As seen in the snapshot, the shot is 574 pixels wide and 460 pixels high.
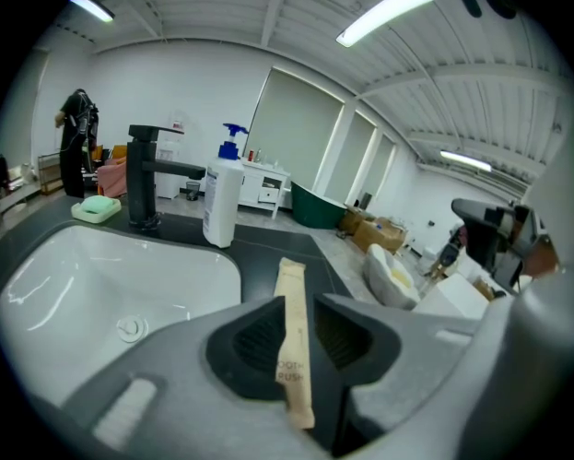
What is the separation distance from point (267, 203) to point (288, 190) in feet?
2.19

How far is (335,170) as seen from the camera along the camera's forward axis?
108.54 inches

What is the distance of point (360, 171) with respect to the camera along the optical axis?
2866mm

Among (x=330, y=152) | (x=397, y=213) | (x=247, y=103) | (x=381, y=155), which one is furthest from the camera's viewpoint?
(x=397, y=213)

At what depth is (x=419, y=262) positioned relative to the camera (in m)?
2.60

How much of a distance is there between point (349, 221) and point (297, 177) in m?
1.38

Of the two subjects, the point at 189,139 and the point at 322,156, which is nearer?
the point at 189,139

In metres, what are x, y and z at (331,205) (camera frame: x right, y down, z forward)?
(0.769, -0.435, 2.323)

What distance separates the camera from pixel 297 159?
2515 mm

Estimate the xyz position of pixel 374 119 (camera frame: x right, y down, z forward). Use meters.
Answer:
(1.914, -2.480, 2.242)

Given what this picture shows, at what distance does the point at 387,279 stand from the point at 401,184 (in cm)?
379.3

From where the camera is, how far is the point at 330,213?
8.002 ft

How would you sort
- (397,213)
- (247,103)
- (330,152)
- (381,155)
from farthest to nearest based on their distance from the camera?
1. (397,213)
2. (381,155)
3. (330,152)
4. (247,103)

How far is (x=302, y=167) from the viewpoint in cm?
262.1

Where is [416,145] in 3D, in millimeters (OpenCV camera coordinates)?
(3403, -2256, 2424)

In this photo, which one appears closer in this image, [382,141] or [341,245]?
[341,245]

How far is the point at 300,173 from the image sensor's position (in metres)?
2.68

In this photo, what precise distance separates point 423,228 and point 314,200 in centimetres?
369.5

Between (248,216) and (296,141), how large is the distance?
1641mm

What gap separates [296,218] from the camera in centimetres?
249.4

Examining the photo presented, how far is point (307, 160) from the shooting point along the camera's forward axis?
2.57 meters

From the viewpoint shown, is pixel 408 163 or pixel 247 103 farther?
pixel 408 163

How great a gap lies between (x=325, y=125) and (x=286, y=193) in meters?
1.58
